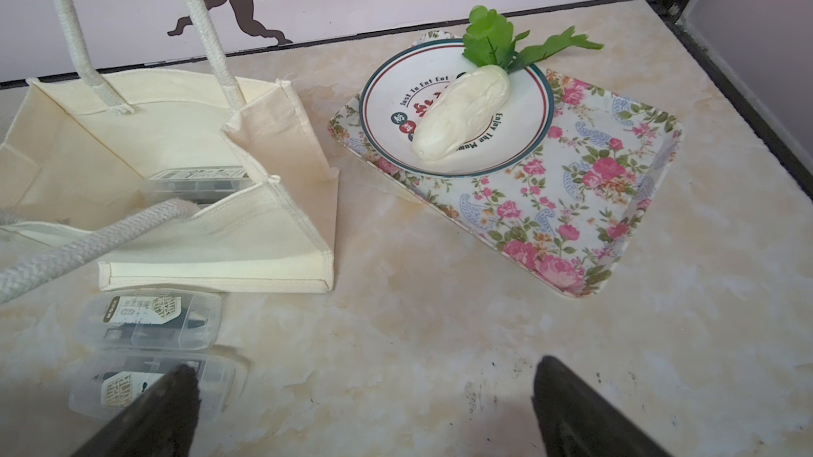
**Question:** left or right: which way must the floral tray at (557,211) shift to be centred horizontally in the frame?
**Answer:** left

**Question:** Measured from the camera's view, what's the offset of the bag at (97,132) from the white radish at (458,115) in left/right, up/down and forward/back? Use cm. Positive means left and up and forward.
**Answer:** (33.0, -1.7, -1.5)

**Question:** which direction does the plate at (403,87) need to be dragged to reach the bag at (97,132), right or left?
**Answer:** left

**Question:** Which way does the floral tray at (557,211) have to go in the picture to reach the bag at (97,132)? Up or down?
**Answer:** up

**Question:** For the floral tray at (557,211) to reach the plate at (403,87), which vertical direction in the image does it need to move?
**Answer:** up

